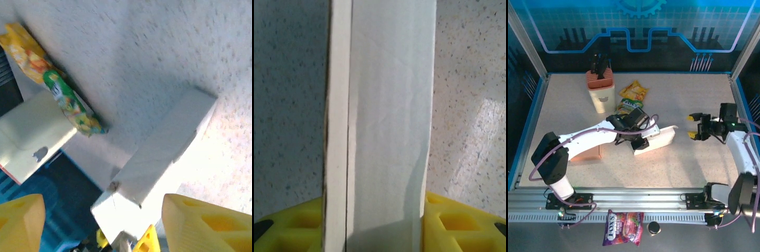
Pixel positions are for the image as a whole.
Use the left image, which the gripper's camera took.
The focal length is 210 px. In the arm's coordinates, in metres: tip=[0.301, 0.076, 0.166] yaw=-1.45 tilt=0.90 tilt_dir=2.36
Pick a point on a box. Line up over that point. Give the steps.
Box: at (162, 152)
Spot straight below the gripper: (245, 51)
Offset right in the picture ≈ -0.004 m
Offset up in the picture ≈ -0.060 m
Picture right, in the arm's axes = (cos(yaw), sin(yaw)) = (cos(-1.45), sin(-1.45)) = (0.121, -0.993)
Picture up, in the arm's axes = (-sin(yaw), cos(yaw)) = (0.993, 0.121)
Move = offset right * picture right + offset up * picture up = -0.004 * (0.121, -0.993) + (-0.060) * (0.993, 0.121) = (-0.060, -0.003) m
Goal = tip + move = (0.301, 0.076) + (-0.060, -0.003) = (0.241, 0.073) m
Distance to move = sqrt((-0.060)^2 + (-0.003)^2) = 0.060 m
Lined up already (within 0.02 m)? 0.060 >= 0.02, so no
